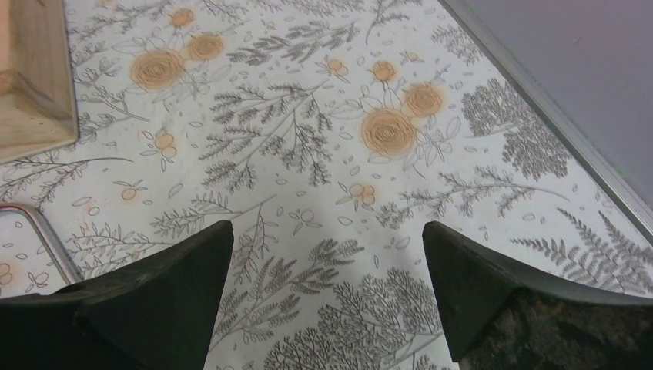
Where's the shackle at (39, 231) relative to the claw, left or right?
Left, as far as I can tell.
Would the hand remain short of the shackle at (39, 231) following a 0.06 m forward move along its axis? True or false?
False
